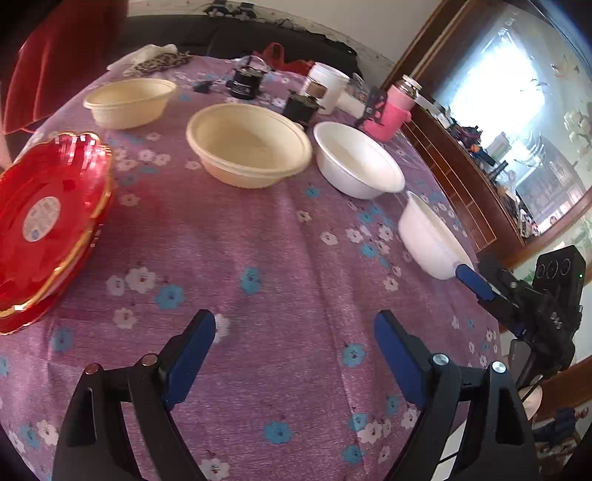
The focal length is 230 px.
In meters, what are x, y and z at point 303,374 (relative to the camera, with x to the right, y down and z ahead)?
(0.007, 0.104, 0.169)

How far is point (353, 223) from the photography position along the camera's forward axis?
28.3 centimetres

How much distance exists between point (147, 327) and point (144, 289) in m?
0.031

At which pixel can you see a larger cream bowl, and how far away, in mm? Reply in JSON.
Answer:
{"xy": [251, 147], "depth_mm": 284}

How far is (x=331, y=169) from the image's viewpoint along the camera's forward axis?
278 millimetres

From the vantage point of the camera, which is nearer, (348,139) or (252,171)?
(252,171)

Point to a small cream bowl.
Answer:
(129, 101)

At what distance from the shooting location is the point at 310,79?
385mm

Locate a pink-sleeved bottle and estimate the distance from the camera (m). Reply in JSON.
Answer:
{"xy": [392, 114], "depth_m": 0.427}

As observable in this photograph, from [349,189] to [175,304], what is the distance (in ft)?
0.801

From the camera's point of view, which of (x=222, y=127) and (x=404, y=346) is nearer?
(x=404, y=346)

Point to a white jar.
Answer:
(328, 84)

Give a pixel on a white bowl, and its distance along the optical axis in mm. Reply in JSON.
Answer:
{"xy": [355, 162], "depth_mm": 360}

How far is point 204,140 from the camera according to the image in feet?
0.767

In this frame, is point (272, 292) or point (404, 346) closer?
point (404, 346)

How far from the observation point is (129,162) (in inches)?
7.89

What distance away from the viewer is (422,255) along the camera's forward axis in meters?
0.252

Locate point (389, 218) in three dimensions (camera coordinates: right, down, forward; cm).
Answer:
(14.4, -4.8, 32.6)

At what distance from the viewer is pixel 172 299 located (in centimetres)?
15.9

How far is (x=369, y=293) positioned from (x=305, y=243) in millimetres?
89

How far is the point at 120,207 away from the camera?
0.174 meters

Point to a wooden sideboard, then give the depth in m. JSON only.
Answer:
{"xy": [462, 173], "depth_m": 0.838}

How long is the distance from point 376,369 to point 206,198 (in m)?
0.244
